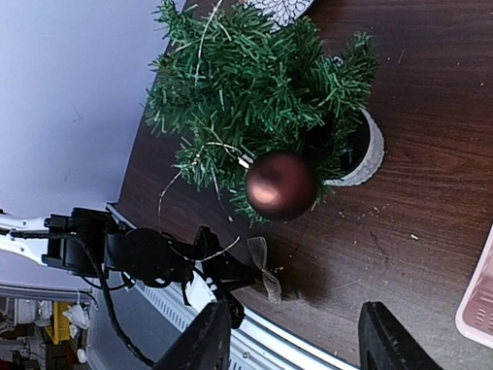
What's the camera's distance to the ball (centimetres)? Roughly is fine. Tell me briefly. It's about 20 cm away.
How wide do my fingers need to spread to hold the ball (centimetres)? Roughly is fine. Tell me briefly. Looks like 5 cm.
